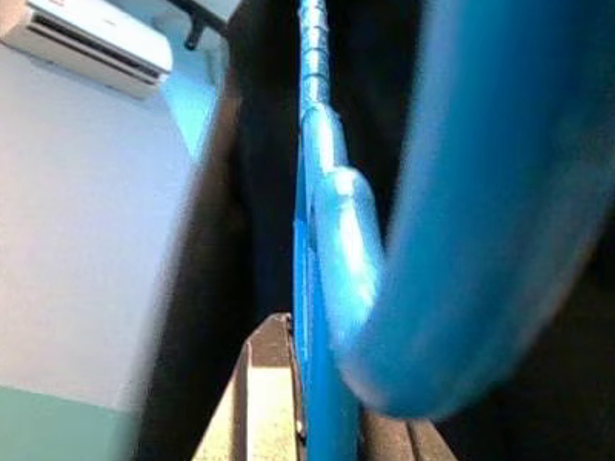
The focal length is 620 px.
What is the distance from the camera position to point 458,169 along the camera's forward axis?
0.055 m

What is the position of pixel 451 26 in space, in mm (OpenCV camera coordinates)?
(12, -17, 54)

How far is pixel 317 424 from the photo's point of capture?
0.230 ft

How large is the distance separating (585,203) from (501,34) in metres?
0.017

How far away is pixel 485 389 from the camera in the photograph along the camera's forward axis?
6.2 cm

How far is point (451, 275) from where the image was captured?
0.057 meters

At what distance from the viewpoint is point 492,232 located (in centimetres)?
5.6

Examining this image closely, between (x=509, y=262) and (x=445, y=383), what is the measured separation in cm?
1.4

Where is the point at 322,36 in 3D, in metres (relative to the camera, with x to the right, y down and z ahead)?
(0.003, -0.037, 0.120)

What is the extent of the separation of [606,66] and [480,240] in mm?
17

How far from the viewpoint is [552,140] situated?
0.054 metres

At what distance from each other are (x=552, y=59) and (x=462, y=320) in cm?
2.4

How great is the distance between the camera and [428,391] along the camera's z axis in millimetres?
61

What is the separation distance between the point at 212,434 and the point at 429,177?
42 mm

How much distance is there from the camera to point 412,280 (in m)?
0.059

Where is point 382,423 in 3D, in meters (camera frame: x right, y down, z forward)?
(0.009, 0.023, 0.076)

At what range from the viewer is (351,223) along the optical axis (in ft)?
0.218
